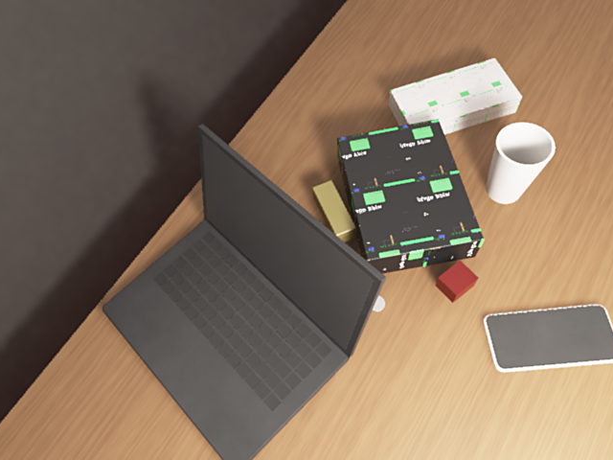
(1) Give the depth of the laptop @ (246, 307) relative to the camera. I need it in millimeters.
Solution: 723 mm
(2) Give the depth of the box @ (407, 197) relative to the camera. I need it in millimeters.
Solution: 734 mm
(3) Between the spot at (397, 92) and the spot at (200, 300), which is nearer the lens?
Solution: The spot at (200, 300)
(4) The block @ (456, 281) is how far from the spot at (189, 408)? I need it in millimeters.
Solution: 393 mm
(5) What is the distance between the laptop @ (246, 307) and the spot at (510, 369), measured point to point? I need it in millimeters.
Solution: 354 mm
(6) Find the depth of the block @ (456, 281). I need it in millimeters.
Solution: 701 mm
